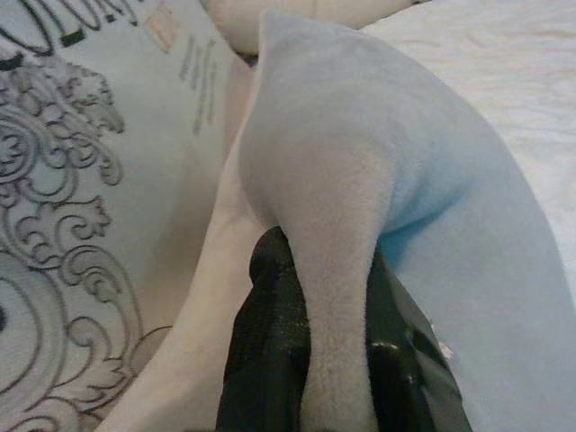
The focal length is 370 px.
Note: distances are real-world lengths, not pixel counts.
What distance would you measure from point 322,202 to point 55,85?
0.245 meters

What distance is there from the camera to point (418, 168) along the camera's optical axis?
0.096m

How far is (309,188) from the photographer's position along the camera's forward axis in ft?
0.246

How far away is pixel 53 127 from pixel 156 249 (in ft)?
0.321

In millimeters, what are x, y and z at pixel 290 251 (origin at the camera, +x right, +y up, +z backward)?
(0, -6, -70)

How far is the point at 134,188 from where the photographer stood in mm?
262

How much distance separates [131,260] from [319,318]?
7.70 inches

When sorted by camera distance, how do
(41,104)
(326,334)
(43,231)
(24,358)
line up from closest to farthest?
1. (326,334)
2. (24,358)
3. (43,231)
4. (41,104)

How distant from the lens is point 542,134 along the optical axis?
0.435 m

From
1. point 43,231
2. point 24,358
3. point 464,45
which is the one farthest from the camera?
point 464,45

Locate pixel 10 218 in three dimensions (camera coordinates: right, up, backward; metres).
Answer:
(-0.129, 0.000, -0.167)

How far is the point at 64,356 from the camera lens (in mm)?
160

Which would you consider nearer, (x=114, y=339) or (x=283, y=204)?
(x=283, y=204)

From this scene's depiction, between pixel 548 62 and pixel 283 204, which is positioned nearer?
pixel 283 204

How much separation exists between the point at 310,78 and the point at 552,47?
62.1cm

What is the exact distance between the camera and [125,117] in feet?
0.964

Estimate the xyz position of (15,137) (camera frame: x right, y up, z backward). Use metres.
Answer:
(-0.144, 0.042, -0.189)

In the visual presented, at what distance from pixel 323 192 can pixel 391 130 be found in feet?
0.105

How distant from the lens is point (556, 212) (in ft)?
1.122

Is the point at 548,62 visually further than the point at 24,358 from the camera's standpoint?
Yes

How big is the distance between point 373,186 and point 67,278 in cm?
16.9

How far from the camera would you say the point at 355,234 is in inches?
2.61

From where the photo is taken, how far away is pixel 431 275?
0.106m
